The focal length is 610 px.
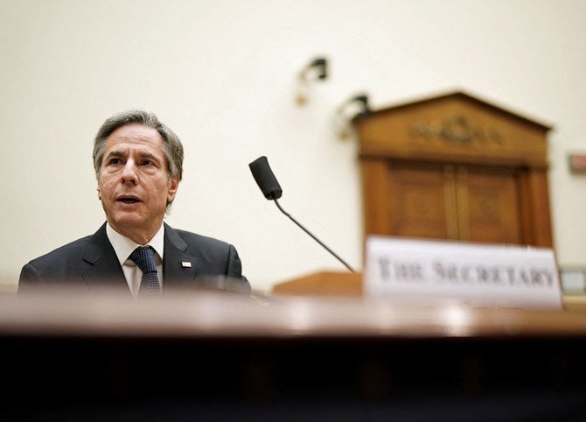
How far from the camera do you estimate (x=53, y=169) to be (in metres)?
3.34

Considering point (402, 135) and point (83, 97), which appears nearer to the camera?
point (83, 97)

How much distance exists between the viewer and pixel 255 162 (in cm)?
140

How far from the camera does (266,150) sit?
3.85m

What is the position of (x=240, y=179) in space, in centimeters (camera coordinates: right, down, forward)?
(-31, -19, 362)

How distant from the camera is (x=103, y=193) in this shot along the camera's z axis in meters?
1.58

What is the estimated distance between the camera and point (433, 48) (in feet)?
14.4

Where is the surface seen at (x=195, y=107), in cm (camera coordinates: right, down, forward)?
(-59, -63, 369)

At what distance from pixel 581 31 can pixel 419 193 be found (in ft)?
6.43

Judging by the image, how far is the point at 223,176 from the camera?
3.64 metres

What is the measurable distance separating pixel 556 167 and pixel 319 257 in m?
2.02

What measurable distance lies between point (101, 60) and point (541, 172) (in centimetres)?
311

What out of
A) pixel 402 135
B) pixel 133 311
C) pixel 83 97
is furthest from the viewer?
pixel 402 135

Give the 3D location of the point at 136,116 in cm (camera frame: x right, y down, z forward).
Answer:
(-42, -25, 165)

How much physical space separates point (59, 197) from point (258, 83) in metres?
1.42

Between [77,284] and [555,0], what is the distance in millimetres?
4597

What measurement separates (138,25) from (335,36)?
132cm

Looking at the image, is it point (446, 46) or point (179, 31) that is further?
point (446, 46)

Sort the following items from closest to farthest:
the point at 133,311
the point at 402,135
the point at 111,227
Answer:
the point at 133,311 → the point at 111,227 → the point at 402,135

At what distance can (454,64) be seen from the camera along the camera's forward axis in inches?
173

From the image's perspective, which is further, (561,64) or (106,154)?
(561,64)

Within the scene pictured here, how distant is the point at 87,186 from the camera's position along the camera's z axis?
3.28m

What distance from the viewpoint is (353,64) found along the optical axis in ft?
13.7
